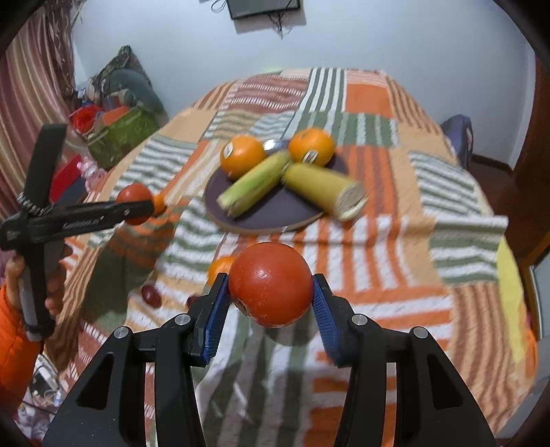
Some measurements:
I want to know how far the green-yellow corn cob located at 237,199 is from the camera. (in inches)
The camera is separated from the green-yellow corn cob located at 237,199 by 9.1 in.
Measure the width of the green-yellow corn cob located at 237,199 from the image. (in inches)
The real width of the green-yellow corn cob located at 237,199 is roughly 1.4 in.
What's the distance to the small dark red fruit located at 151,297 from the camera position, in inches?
From the lens, the small dark red fruit located at 151,297 is about 7.0 in away.
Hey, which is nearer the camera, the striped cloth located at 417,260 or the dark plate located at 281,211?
When the striped cloth located at 417,260 and the dark plate located at 281,211 are compared by distance to the camera, the closer is the striped cloth.
